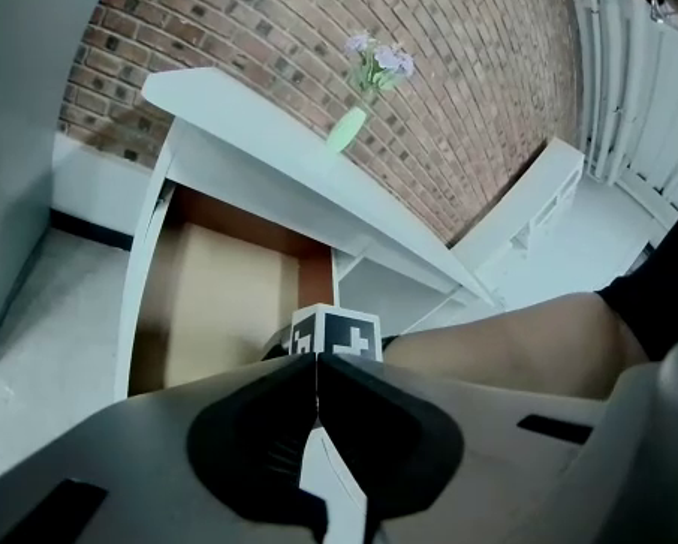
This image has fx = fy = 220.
1. How far into the scene is the point at (160,137), counting from the camera?
A: 52.5 centimetres B: 27.9 centimetres
A
2. How far is the point at (196,339) from me, looking through this camera?
A: 60.8 centimetres B: 29.2 centimetres C: 6.7 centimetres D: 14.0 centimetres
B
3. Compute the depth of the point at (220,260) in camera coordinates.
A: 52.8 centimetres B: 78.4 centimetres C: 116.4 centimetres D: 35.6 centimetres
D
